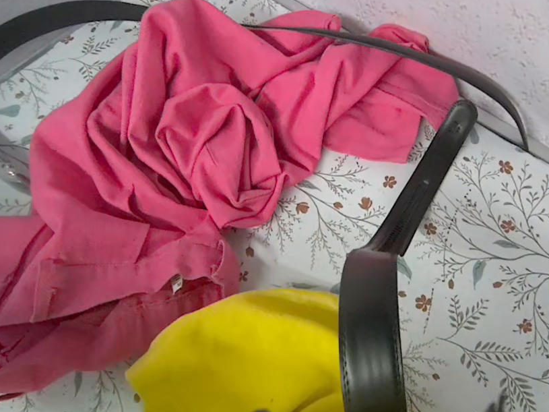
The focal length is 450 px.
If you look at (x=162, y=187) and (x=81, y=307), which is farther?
(x=162, y=187)

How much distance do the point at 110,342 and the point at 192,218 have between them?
0.432ft

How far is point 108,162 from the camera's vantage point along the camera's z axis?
1.766 feet

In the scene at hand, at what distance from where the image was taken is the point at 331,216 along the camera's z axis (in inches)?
20.97

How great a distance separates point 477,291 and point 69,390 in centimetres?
41.7

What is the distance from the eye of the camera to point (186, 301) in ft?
1.593

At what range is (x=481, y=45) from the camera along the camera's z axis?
519 millimetres

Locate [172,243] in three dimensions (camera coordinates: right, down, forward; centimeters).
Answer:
(-9.4, 3.4, 49.3)

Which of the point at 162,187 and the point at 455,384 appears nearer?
the point at 455,384

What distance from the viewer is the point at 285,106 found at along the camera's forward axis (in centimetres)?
56.3

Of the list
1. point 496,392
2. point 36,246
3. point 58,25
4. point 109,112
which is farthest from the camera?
point 58,25

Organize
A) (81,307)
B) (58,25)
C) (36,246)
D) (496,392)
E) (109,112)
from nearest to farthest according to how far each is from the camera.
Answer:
1. (496,392)
2. (81,307)
3. (36,246)
4. (109,112)
5. (58,25)

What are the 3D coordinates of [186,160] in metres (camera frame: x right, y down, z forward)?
(-0.091, -0.050, 0.546)

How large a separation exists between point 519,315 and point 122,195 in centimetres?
43.4

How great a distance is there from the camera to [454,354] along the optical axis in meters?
0.436

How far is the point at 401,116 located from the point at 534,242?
21.7 cm

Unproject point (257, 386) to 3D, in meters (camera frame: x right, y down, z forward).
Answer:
(-0.009, 0.147, 0.421)

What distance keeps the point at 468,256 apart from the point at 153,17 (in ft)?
1.395

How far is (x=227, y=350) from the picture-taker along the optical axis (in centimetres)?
42.4

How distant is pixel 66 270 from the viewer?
47.3cm

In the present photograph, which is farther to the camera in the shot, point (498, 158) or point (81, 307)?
point (498, 158)

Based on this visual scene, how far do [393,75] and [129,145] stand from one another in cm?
32.2

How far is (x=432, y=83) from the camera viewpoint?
557 millimetres
